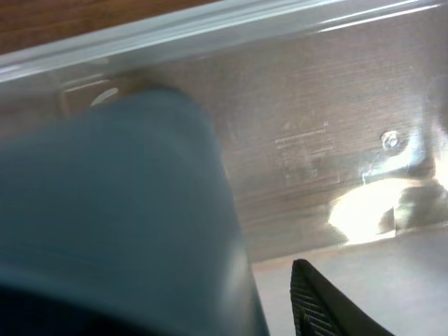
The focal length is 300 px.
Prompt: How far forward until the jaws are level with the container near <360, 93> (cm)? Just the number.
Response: 12.5

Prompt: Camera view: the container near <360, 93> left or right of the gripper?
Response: right

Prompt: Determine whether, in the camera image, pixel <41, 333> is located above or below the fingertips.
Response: below

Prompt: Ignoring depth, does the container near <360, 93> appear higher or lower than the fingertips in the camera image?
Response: higher

